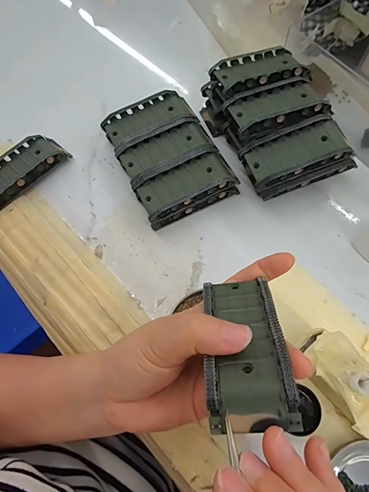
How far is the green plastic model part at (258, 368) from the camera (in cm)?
17.6
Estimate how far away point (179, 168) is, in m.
0.30
